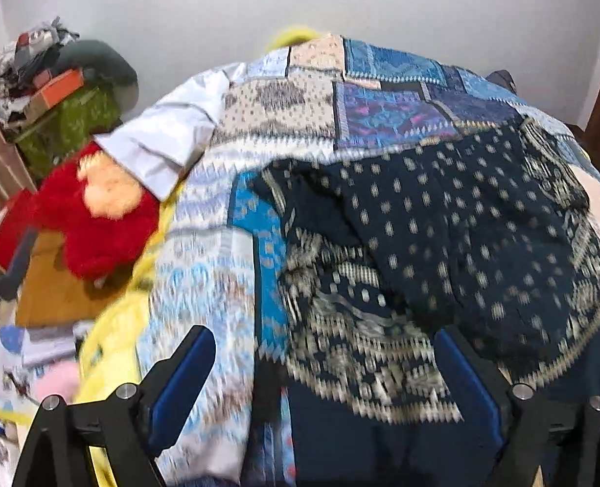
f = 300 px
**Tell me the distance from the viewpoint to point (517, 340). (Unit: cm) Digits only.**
18.4

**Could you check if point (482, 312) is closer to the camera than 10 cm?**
nope

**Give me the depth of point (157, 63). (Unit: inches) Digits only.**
47.9

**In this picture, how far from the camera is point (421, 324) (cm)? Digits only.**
26.6

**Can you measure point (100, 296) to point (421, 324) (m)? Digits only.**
0.448

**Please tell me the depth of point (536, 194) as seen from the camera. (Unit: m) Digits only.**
0.286

